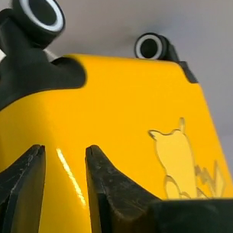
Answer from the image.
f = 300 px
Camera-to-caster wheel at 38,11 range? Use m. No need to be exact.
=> 0.25 metres
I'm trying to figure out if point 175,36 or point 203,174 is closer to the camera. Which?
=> point 203,174
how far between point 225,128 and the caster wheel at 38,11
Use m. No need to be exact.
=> 0.82 metres
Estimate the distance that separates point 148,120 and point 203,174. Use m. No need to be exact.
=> 0.12 metres
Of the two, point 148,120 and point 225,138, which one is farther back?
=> point 225,138
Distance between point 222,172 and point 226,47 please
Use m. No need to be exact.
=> 0.26 metres
